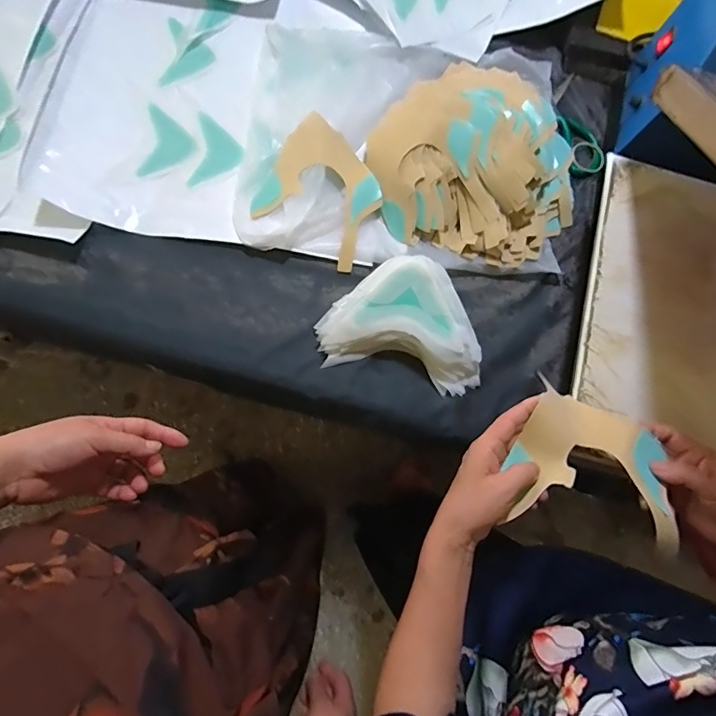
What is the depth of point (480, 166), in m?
0.584
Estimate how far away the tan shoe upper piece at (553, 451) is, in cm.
43.8
